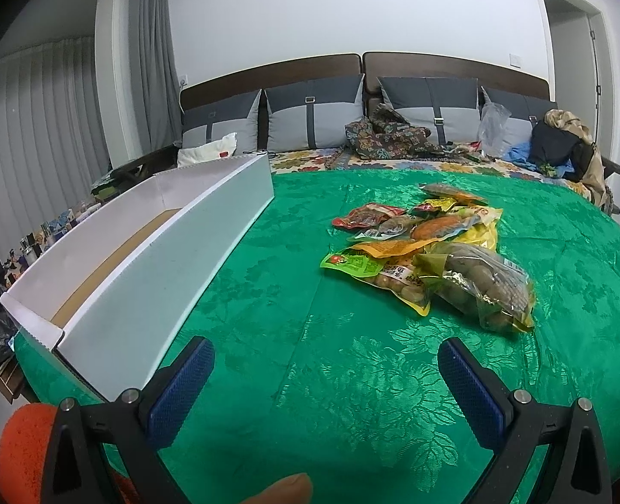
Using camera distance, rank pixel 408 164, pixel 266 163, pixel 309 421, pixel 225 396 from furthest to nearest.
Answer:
pixel 408 164 → pixel 266 163 → pixel 225 396 → pixel 309 421

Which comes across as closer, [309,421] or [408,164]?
[309,421]

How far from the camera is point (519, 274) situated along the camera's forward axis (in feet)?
0.619

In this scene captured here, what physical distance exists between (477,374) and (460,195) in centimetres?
41.2

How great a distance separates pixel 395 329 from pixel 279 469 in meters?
0.157

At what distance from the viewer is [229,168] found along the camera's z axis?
52.9 centimetres

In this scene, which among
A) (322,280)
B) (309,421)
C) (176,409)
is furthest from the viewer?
(322,280)

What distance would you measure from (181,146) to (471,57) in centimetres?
199.8

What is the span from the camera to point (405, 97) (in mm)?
1174

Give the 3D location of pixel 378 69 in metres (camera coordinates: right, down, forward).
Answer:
(0.375, -1.056, 1.232)

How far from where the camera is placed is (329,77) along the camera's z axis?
1284 mm

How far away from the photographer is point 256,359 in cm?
21.9

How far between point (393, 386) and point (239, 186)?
0.375 metres

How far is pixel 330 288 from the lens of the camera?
0.290 meters

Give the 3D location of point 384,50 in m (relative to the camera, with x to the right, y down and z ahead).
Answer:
(0.423, -1.210, 1.205)

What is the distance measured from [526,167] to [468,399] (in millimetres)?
1383

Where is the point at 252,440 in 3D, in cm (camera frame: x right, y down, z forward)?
(-4.3, 13.4, 15.2)

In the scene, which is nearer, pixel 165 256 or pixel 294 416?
pixel 294 416

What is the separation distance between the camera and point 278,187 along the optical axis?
63.0 cm

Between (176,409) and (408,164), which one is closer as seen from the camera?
(176,409)

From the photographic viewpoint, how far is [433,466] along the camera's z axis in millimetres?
116

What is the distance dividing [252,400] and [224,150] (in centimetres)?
144.7

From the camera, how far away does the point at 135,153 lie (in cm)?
154.6
